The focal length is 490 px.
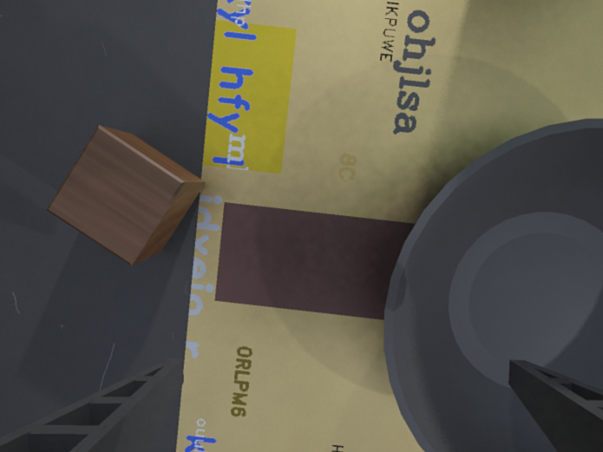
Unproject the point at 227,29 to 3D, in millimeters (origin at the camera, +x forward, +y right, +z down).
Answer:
(194, -29, -79)

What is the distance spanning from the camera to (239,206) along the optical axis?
0.655ft

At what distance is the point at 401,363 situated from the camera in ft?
0.553

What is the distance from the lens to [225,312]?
204 millimetres

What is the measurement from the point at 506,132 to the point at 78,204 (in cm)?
16.4

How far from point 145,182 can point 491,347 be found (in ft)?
0.492

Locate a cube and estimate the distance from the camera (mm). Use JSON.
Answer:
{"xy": [125, 195], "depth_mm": 165}

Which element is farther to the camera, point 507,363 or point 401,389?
point 507,363

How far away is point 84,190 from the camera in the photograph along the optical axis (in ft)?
0.542

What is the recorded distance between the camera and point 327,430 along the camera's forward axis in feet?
0.681

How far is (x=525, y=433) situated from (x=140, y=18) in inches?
8.82

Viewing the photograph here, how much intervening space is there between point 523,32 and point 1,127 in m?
0.214

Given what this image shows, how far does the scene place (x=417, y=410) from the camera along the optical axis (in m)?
0.169

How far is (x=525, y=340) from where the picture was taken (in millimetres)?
199

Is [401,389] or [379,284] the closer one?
[401,389]

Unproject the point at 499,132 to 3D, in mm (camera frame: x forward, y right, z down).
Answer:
(196, 80, -38)

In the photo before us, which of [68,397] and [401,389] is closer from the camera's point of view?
[401,389]

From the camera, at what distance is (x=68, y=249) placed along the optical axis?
20.3cm

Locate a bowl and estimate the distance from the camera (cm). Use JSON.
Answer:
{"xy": [504, 292], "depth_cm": 19.7}
